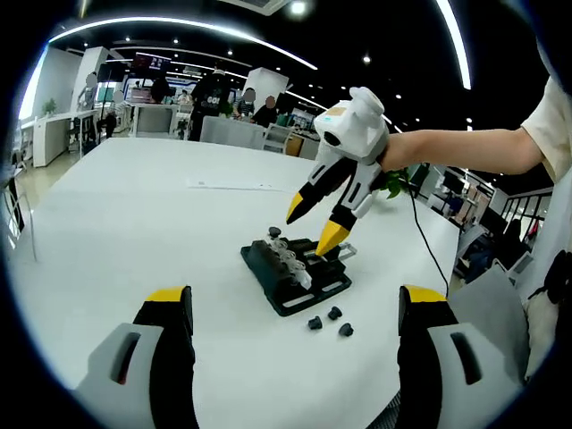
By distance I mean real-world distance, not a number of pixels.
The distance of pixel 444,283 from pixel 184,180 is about eight hundred eighteen millimetres.
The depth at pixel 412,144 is two hundred three millimetres.
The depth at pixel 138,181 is three hundred eighty millimetres.
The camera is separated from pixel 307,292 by two hundred sixty-four millimetres.
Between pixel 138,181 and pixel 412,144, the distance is six hundred one millimetres.
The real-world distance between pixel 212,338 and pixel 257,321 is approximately sixty-three millimetres.
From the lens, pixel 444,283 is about three hundred eighty-four millimetres away.
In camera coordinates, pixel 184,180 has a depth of four hundred seventy-four millimetres.
